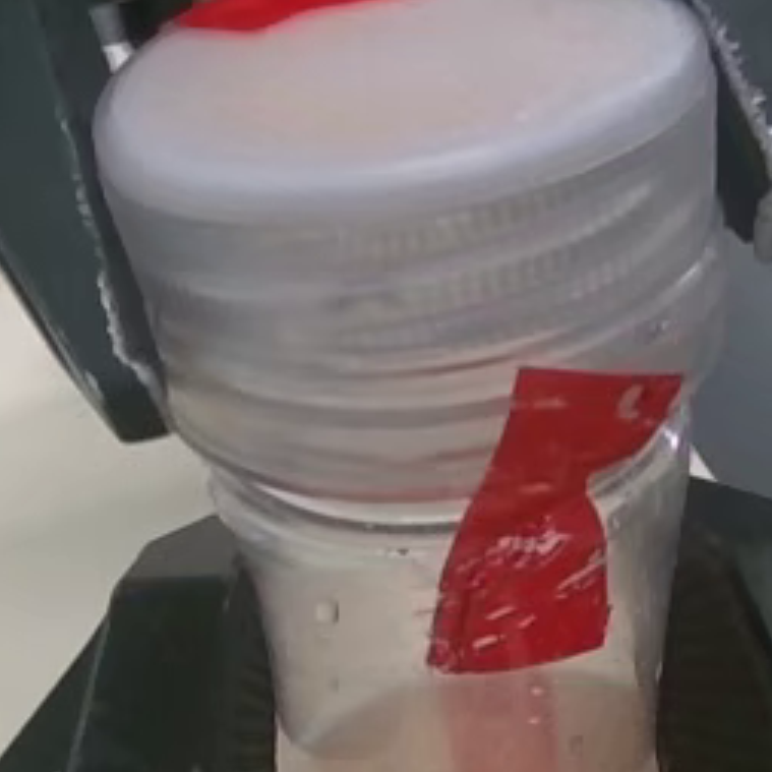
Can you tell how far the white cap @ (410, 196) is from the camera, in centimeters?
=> 5.8 centimeters, roughly.
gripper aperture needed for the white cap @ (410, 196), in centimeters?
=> 3.2 centimeters wide.
